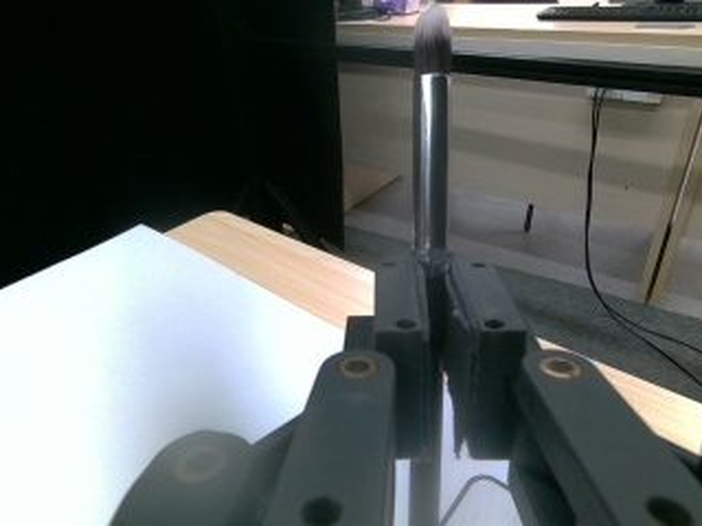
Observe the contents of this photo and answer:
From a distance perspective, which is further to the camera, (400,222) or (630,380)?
(400,222)

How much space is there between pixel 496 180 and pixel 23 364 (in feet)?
4.301

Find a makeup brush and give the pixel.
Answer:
(428, 154)

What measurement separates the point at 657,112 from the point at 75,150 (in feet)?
4.198

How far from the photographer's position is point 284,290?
1.600ft

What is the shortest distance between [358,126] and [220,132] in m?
0.612

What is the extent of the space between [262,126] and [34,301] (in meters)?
0.949

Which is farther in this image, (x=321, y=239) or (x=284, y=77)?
(x=321, y=239)

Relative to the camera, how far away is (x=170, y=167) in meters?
1.134

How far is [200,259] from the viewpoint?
51.1 cm

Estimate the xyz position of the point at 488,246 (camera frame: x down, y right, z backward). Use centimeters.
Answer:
(-6.1, 51.2, -174.1)

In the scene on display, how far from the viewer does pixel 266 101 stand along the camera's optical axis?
1299mm

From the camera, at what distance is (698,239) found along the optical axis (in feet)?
3.884

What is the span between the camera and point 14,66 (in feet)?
2.744

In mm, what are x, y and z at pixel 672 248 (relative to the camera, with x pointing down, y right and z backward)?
(-39, 884, -1240)

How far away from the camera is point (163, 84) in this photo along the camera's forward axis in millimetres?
1066

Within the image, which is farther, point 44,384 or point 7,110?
point 7,110

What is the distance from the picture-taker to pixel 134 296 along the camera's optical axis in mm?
466
